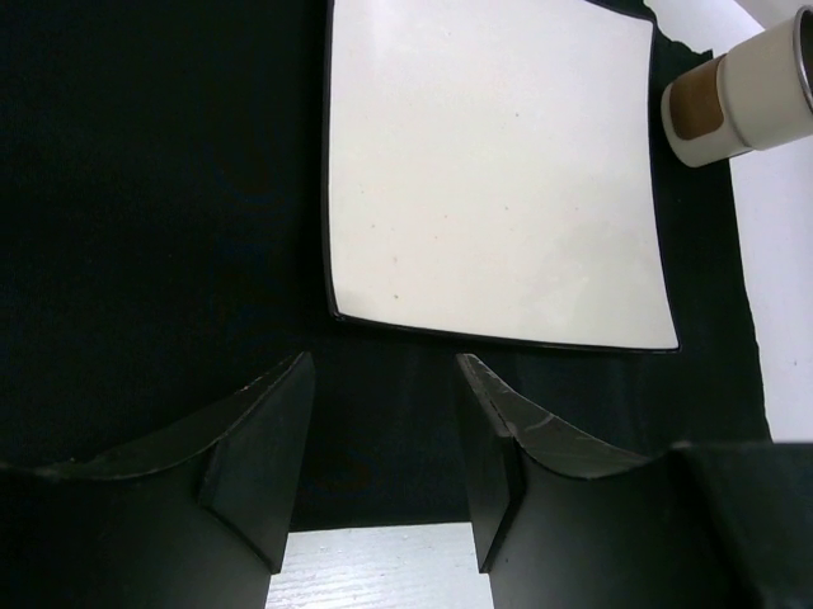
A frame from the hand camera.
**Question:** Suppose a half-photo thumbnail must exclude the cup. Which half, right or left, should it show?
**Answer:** left

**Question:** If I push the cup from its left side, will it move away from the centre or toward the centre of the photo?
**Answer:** away from the centre

